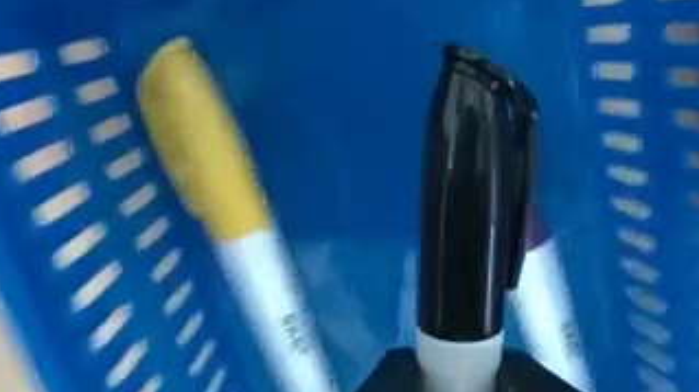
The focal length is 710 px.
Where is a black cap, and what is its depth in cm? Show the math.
Pixel: (480, 134)
Edge pixels: (466, 339), (487, 62)
Span in pixels = √((487 - 466)² + (339 - 62)²) = 278 px
Physical span ≈ 3.6 cm
Distance from the camera = focal length × physical span / span in pixels = 710 × 3.6 / 278 = 9.2 cm
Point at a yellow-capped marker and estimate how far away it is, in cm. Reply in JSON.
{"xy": [198, 141], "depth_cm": 13.7}
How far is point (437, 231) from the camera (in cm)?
9.4
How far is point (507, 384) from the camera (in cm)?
9.4
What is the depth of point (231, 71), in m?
0.141
